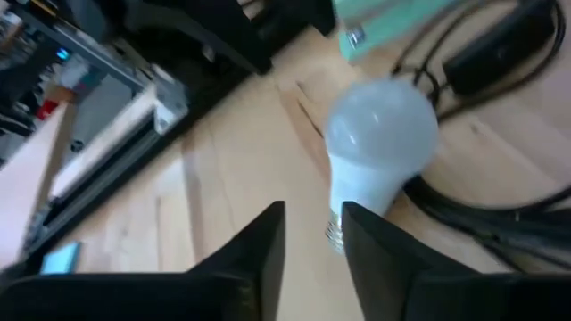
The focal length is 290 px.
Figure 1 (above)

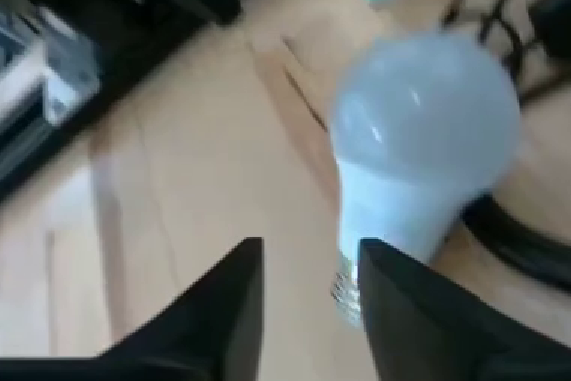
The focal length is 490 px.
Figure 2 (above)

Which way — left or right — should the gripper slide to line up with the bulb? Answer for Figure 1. Right.
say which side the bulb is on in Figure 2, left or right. Right.
